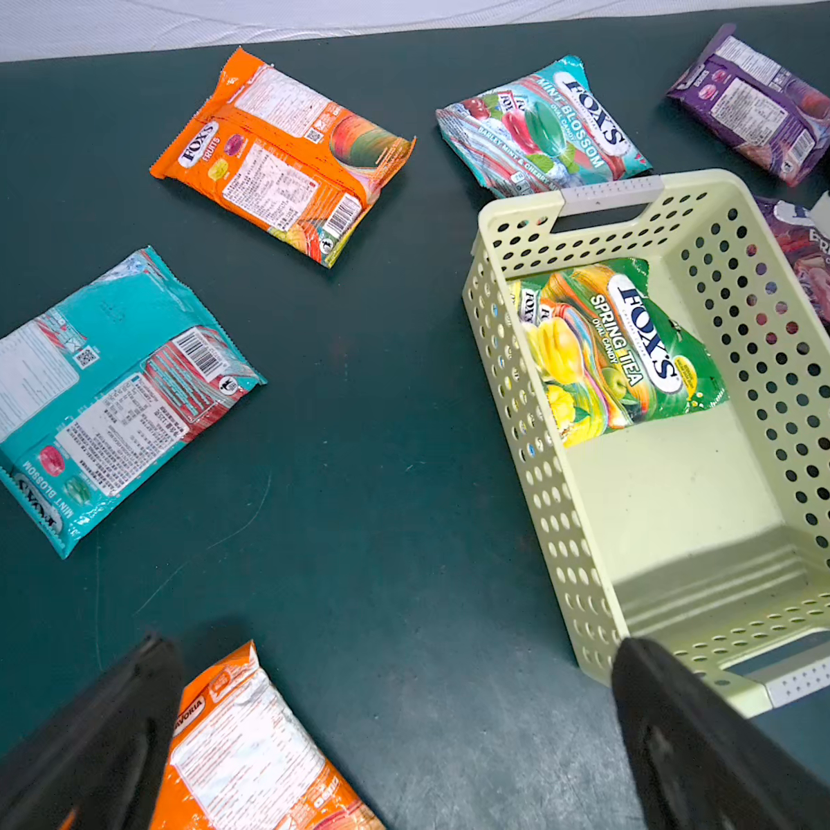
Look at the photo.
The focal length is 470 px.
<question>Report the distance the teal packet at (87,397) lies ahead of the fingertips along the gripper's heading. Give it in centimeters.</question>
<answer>19.5</answer>
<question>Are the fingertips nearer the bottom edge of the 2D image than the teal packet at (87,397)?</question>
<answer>yes</answer>
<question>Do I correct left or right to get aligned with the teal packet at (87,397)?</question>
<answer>left</answer>
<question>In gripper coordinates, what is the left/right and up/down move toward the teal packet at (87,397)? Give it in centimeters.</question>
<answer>19.1 to the left, 3.9 down</answer>
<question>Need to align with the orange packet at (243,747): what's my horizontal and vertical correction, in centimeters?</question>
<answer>8.1 to the left, 17.1 down</answer>
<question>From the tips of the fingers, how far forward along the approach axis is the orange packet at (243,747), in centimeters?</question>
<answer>7.8</answer>
